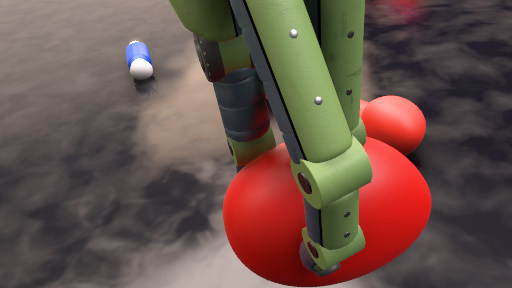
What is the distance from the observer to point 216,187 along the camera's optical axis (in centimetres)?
40.5

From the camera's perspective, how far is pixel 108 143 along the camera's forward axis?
491 millimetres

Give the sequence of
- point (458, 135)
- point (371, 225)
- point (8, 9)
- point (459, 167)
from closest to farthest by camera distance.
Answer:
point (371, 225) < point (459, 167) < point (458, 135) < point (8, 9)

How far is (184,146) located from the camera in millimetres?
467

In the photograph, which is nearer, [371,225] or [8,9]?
[371,225]

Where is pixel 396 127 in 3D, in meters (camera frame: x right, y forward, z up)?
(0.109, 0.377, 0.013)

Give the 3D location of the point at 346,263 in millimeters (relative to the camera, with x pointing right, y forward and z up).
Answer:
(33, 179, -44)

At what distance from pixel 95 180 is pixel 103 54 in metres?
0.33

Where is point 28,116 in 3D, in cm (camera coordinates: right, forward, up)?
(-26.7, 57.0, 3.2)

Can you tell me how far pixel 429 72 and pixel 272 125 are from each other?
18.8cm

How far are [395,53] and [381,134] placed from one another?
9.04 inches

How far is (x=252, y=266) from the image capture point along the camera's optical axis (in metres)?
0.19

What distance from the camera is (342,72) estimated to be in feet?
0.45

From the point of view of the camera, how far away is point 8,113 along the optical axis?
0.58 metres

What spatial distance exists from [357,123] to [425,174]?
0.25m

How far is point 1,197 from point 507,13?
632 millimetres

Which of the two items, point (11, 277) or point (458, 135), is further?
point (458, 135)

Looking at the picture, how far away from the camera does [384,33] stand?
63.6 cm

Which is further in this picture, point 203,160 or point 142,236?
point 203,160

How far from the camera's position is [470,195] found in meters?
0.36

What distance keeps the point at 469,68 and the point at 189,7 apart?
0.45 meters

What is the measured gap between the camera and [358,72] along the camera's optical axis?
0.14 metres

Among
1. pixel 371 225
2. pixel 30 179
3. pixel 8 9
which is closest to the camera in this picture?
pixel 371 225
